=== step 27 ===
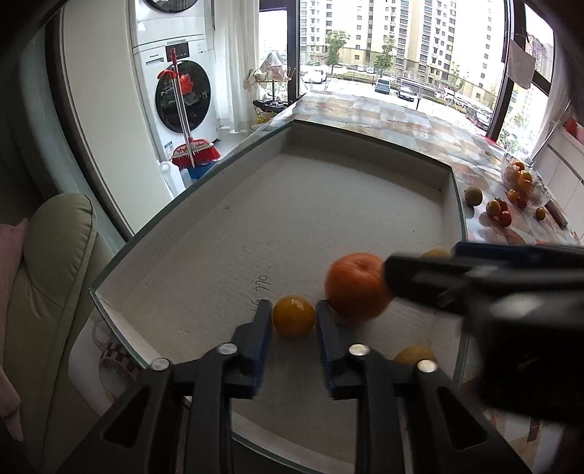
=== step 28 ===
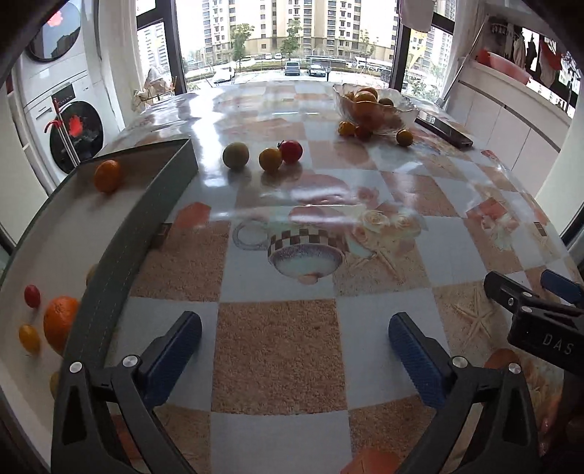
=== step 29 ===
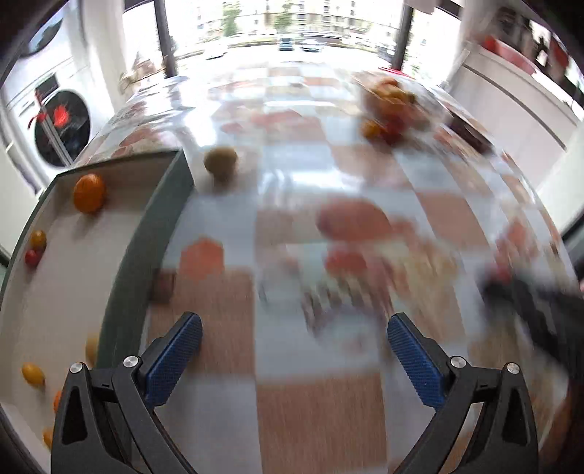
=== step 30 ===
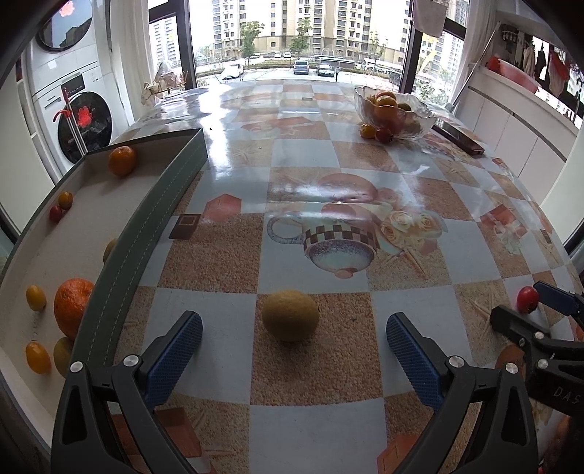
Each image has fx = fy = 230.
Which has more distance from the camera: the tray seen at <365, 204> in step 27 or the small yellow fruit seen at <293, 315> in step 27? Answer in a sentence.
The tray, it's more distant.
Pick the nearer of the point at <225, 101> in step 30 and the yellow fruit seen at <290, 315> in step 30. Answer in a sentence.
It looks like the yellow fruit seen at <290, 315> in step 30 is nearer.
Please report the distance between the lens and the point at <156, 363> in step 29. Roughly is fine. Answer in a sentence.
It's 64mm away.
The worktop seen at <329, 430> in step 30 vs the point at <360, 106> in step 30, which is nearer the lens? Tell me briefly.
Should be the worktop seen at <329, 430> in step 30.
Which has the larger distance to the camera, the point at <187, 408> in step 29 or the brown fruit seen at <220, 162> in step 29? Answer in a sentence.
It's the brown fruit seen at <220, 162> in step 29.
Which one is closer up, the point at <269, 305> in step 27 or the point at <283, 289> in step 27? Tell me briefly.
Looks like the point at <269, 305> in step 27.
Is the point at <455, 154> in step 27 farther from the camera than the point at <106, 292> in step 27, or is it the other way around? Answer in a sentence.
The more distant is the point at <455, 154> in step 27.
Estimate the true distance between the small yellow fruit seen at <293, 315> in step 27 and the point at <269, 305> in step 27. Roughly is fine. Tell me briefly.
Straight line: 13mm.
